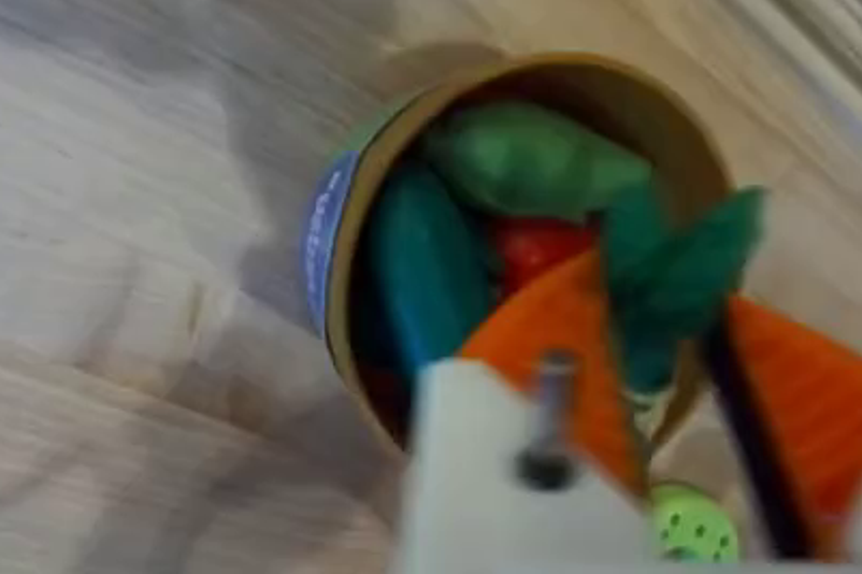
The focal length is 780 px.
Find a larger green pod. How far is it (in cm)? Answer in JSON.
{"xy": [532, 158], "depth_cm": 23.8}
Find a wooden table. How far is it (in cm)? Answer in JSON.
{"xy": [13, 259], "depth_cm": 25.9}
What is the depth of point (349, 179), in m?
0.224
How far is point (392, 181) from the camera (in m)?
0.217
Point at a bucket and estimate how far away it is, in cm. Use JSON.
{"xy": [338, 248], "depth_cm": 20.5}
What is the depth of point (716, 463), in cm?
41.0
